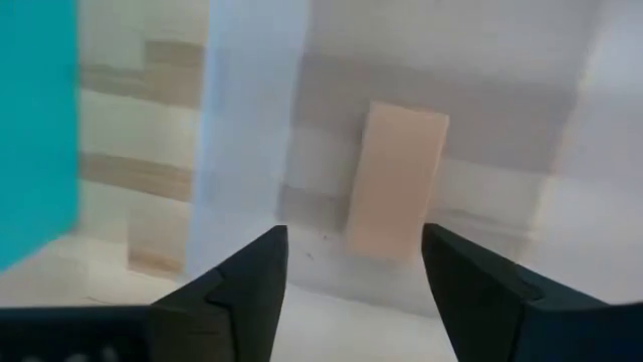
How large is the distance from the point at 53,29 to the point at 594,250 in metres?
0.251

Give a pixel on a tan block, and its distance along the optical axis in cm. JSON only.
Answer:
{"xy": [395, 181], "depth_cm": 13.0}

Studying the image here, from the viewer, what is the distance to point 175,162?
15.7 cm

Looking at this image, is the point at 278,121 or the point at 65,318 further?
the point at 278,121

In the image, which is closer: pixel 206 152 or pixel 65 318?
pixel 65 318

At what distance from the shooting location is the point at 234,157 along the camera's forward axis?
153 mm

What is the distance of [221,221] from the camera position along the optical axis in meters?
0.161

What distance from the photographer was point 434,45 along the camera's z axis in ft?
0.431

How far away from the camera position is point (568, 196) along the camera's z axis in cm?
13.9

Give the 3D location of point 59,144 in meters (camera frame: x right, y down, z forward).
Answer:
(-0.123, -0.017, 0.147)

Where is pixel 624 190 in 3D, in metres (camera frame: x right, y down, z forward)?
(0.124, 0.004, 0.135)

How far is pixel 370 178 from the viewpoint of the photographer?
0.131m

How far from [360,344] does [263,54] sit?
146 millimetres

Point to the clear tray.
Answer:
(251,120)

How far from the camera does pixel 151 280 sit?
0.566ft

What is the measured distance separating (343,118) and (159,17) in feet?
0.304

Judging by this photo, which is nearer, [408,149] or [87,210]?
[408,149]

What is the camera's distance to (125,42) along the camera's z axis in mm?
147

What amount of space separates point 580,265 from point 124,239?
0.725 ft
